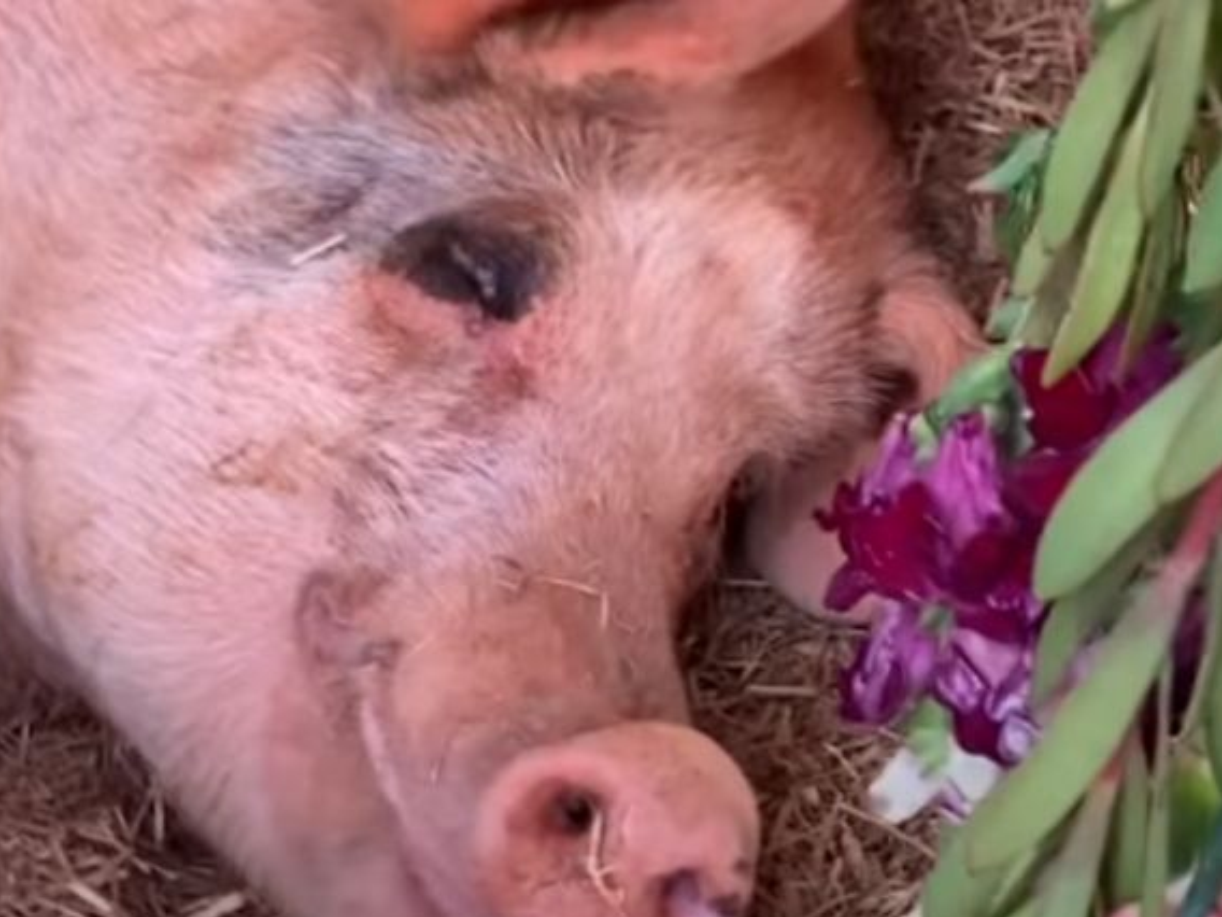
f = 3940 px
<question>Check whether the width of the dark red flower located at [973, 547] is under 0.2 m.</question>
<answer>yes</answer>
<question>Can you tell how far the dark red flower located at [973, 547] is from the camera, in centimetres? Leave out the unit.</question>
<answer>78.5</answer>
